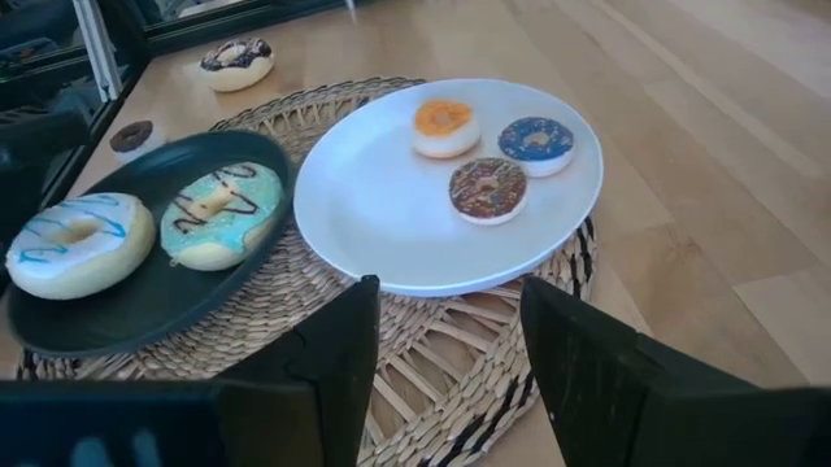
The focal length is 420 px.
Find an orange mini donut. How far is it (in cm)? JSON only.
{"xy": [448, 131], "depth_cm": 29.0}
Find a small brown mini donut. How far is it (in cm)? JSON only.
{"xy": [488, 183], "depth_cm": 26.1}
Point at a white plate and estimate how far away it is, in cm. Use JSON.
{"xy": [382, 226], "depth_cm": 27.3}
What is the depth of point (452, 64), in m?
0.420
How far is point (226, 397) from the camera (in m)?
0.034
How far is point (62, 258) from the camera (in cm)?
25.6
